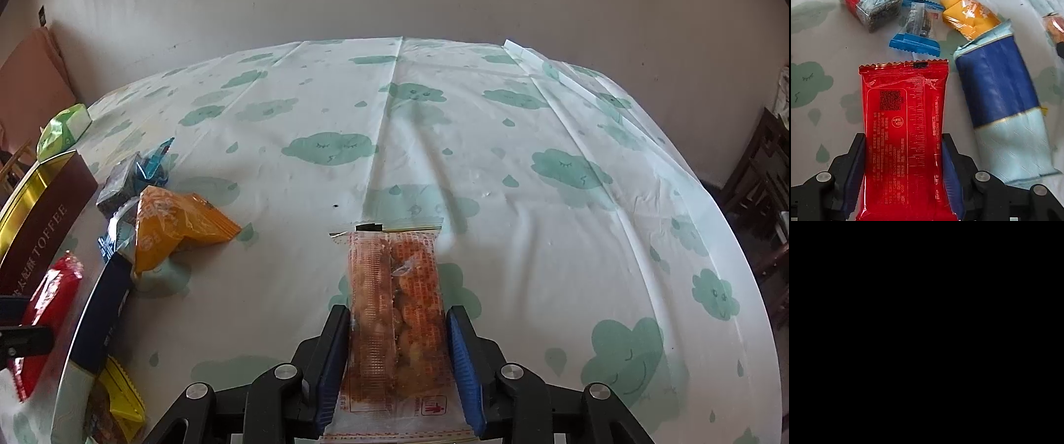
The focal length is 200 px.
Judge whether the spot at column 928, row 164 lies more than 80 millimeters away from the camera. Reply YES or NO.
=> YES
How much distance separates the camera from the red snack packet at column 903, row 140?
=> roughly 110 millimeters
Find the depth of the blue packet at column 1003, row 101.
=> roughly 136 millimeters
what depth is the spot at column 958, row 203 at
=> roughly 77 millimeters
If I drew a straight line from the red snack packet at column 903, row 140 to the blue packet at column 1003, row 101, how long would it be?
=> roughly 75 millimeters
Depth reading at the spot at column 902, row 197?
=> roughly 102 millimeters
Tell me if the spot at column 846, row 194 is nearer to the camera than 200 millimeters. Reply YES or NO.
=> YES
Where along the depth axis is the spot at column 915, row 90, counting from the camera?
=> roughly 115 millimeters
